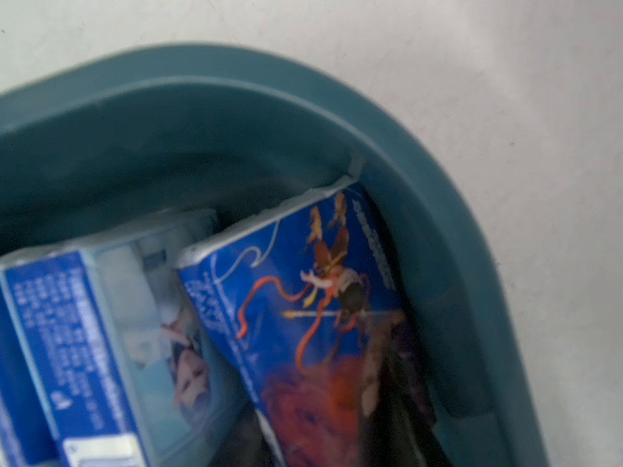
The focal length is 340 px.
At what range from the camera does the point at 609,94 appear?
0.100 metres

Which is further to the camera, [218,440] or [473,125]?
[473,125]

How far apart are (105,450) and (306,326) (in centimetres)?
4.4

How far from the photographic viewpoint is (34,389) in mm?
77

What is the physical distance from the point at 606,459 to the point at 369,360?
0.108 meters

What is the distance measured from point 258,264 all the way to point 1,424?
0.061m

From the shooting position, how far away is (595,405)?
0.381 ft

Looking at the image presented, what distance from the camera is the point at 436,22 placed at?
10.2 cm

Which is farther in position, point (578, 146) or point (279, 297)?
point (578, 146)

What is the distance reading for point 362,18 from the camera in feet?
0.341

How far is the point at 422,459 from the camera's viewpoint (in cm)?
7.0

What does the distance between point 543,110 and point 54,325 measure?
0.136m

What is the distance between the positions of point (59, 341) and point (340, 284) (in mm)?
56

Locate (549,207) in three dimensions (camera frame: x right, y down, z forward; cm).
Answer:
(7.8, -0.8, 10.7)

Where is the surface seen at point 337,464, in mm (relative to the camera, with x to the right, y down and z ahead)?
(6, 45, 75)

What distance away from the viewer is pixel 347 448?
0.251 feet

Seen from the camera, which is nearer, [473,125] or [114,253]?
[114,253]

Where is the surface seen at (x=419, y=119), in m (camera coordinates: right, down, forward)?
(0.035, -0.034, 0.107)

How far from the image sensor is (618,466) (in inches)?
4.67

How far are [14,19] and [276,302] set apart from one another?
0.413 feet

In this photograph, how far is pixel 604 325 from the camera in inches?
4.38
